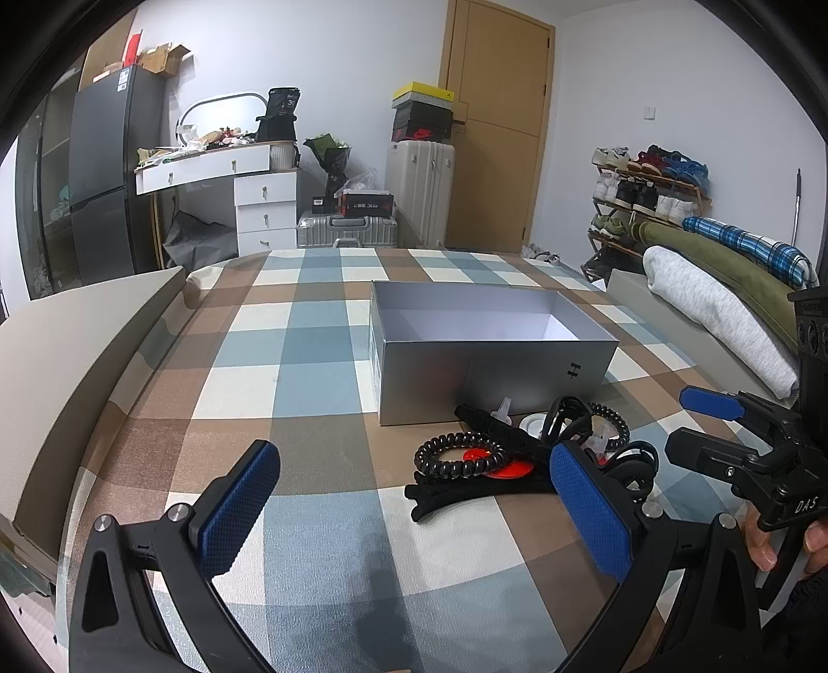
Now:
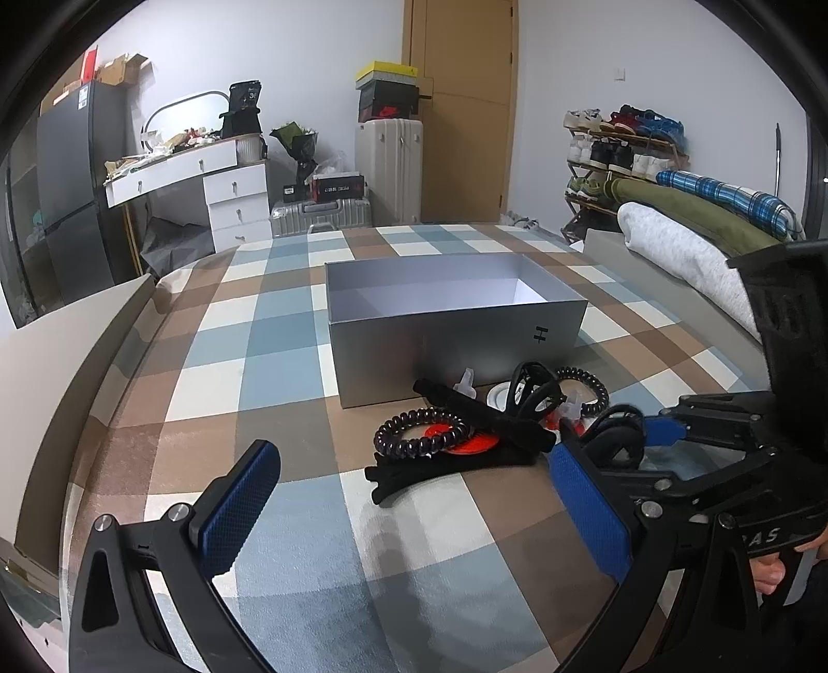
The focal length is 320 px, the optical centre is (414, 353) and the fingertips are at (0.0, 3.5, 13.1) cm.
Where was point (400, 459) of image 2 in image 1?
[441, 479]
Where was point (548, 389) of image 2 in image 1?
[582, 423]
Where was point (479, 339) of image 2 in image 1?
[518, 371]
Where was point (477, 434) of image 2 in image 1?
[513, 460]
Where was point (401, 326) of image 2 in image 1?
[449, 351]
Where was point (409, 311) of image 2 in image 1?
[452, 338]
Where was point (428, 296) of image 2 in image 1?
[465, 325]
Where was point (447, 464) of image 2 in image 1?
[483, 487]
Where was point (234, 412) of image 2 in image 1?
[268, 418]
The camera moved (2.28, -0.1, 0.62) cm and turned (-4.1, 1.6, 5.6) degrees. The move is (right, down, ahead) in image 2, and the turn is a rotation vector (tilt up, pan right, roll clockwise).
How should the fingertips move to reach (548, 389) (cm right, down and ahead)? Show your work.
In image 1: (582, 423)
Lens distortion: too large to triangulate
Depth by eye ≈ 16.2 cm
Right of the camera ≈ 7.3 cm
Down from the camera ≈ 1.9 cm
From the fingertips = (right, down, depth) − fingertips = (7.3, 1.9, 16.2) − (0.0, 3.5, 13.1) = (7.3, -1.6, 3.1) cm
Would the fingertips close on that exact spot? no
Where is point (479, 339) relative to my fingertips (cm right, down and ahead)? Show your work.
In image 1: (518, 371)
Lens distortion: too large to triangulate
Depth by eye ≈ 19.8 cm
Right of the camera = (x − centre x) × depth / focal length = (479 − 414) × 19.8 / 320 = 4.0 cm
Down from the camera = (y − centre y) × depth / focal length = (339 − 353) × 19.8 / 320 = -0.9 cm
From the fingertips = (right, down, depth) − fingertips = (4.0, -0.9, 19.8) − (0.0, 3.5, 13.1) = (4.0, -4.4, 6.7) cm
Would the fingertips close on that exact spot? no
